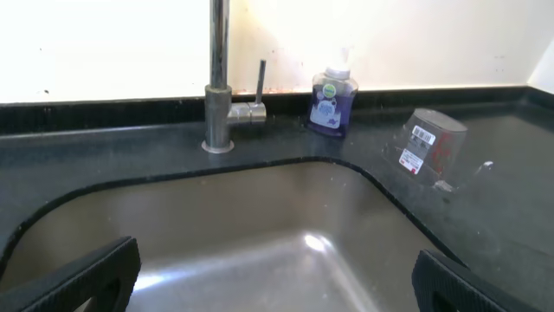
The spot at (260,117) vs the spot at (172,224): is the first one nearer the camera? Yes or no? no
The faucet at (216,78) vs the spot at (479,22): is the first one nearer the camera? Yes or no? yes
Please estimate how far the spot at (125,80) lies from the faucet at (216,78). I need it in centimetres. Tell me briefly. The straight-line distance between the spot at (125,80) and the faucet at (216,78) is 15.9 centimeters.
How far from the camera would you say the spot at (125,80) is, in centimetres? Tell me briefly. The camera sees the spot at (125,80) at a depth of 44.5 centimeters.
What's the camera depth reading for the spot at (479,206), in centimetres? Tell me briefly. From where the picture was taken, the spot at (479,206) is about 39.6 centimeters away.
Tell me how far into the scene the spot at (312,165) sits, measured from the camera. I need it in centimetres. Tell me briefly. The depth of the spot at (312,165) is 45.8 centimeters.
Could you estimate how far the spot at (73,113) is from the camera, in centimetres? Tell me briefly. Measured from the camera, the spot at (73,113) is 42.7 centimeters away.
